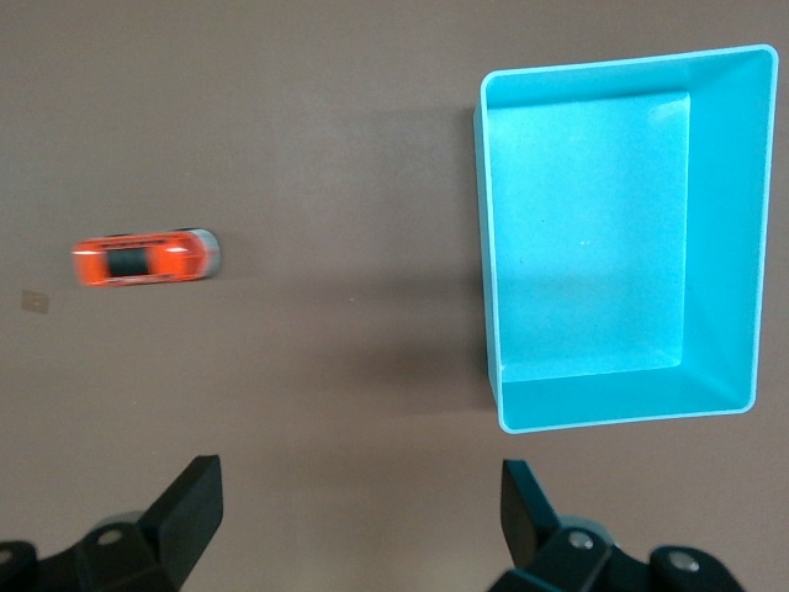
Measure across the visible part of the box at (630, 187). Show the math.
True span ~ 31.9 cm
Endpoints: (623, 61), (645, 418)
Span in pixels = sqrt((645 - 623)**2 + (418 - 61)**2) = 358 px
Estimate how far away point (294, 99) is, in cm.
47.8
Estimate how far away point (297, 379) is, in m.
0.538
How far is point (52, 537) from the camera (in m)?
0.575
